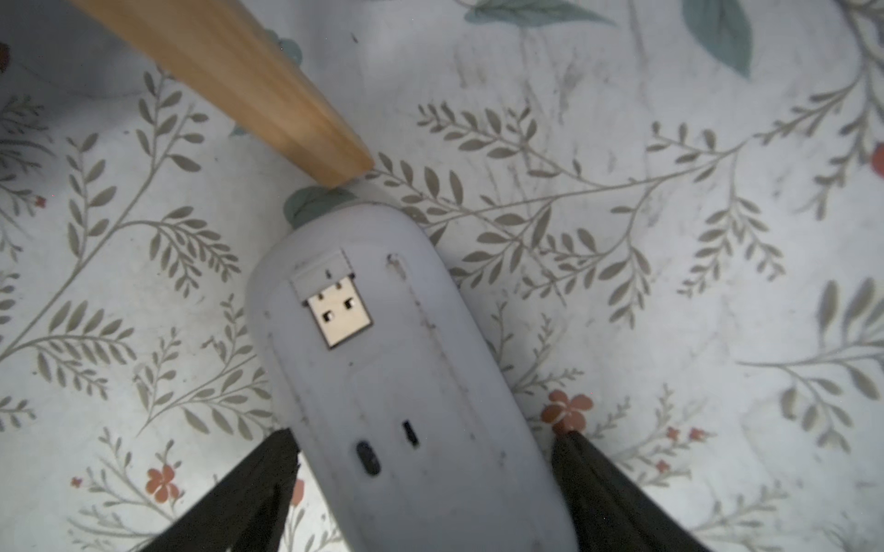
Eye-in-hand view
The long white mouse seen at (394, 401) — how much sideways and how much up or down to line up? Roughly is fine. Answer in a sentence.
Depth aside, aligning with the long white mouse seen at (394, 401) needs a move of 1 cm to the left and 3 cm up.
